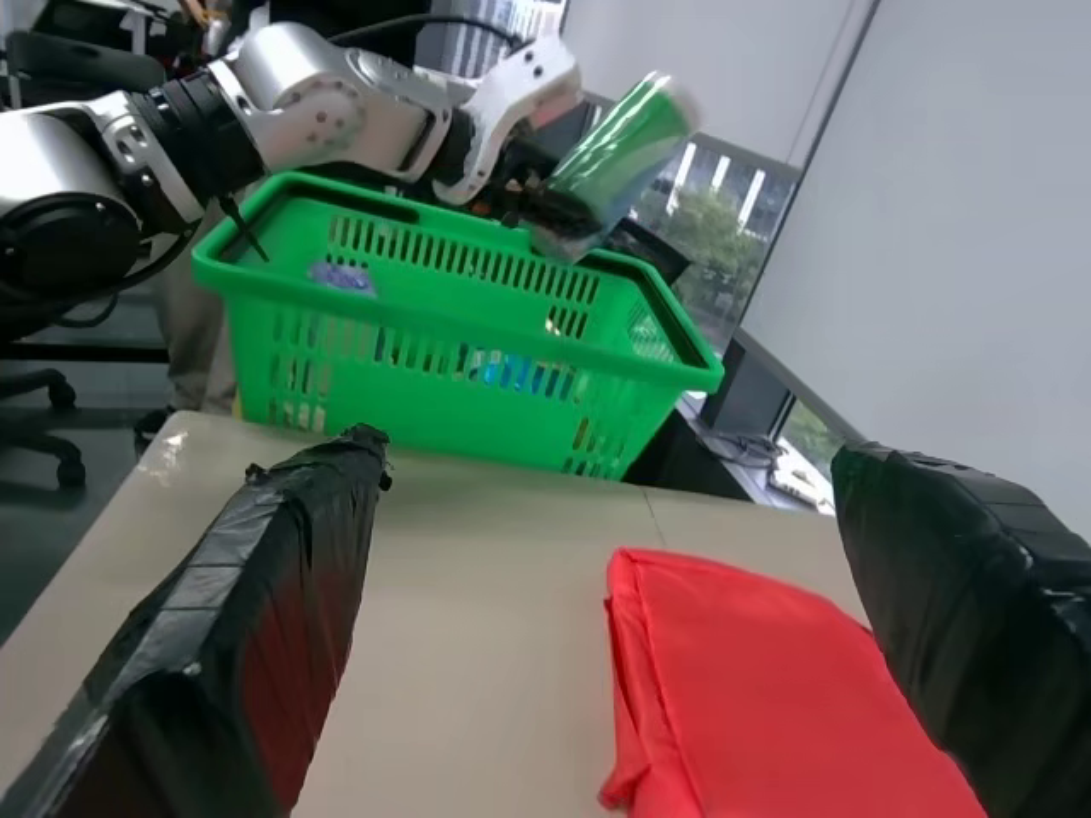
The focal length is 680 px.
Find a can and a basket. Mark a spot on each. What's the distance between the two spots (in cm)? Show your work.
Can: pixel (621, 137), depth ≈ 45.0 cm
Basket: pixel (461, 343), depth ≈ 48.5 cm
Offset across the image ≈ 17.5 cm
Depth offset = 48.5 − 45.0 = 3.5 cm
Straight-line distance = √(offset across the image² + depth offset²) = √(17.5² + 3.5²) = 17.8 cm
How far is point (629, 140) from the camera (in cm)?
45.1
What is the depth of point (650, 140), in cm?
45.6
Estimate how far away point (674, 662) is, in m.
0.38
